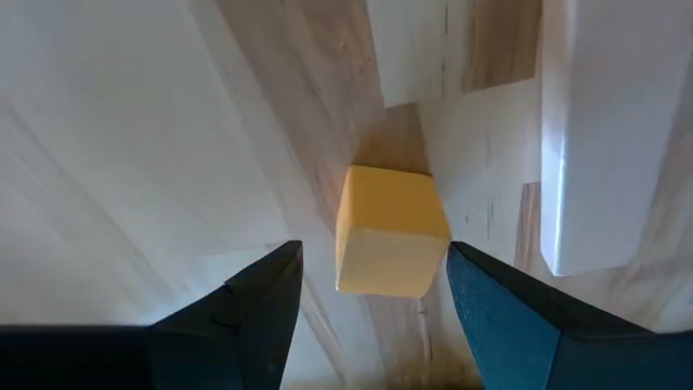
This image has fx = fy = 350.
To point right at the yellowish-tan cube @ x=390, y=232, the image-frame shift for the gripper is up.
